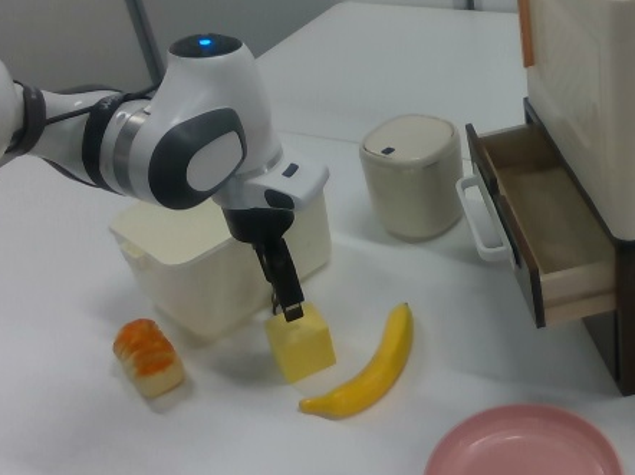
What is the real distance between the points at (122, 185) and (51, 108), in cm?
9.4
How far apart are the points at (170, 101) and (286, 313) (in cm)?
31.2
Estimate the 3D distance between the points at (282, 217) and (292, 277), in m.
0.067
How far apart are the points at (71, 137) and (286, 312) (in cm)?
31.7
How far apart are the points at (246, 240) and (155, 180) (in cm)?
18.6
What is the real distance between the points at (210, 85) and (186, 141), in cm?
6.4
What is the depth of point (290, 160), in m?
0.925
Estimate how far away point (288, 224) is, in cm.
97.2
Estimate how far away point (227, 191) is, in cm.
90.8
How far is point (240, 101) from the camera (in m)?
0.849
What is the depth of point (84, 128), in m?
0.823
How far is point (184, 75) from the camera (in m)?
0.816
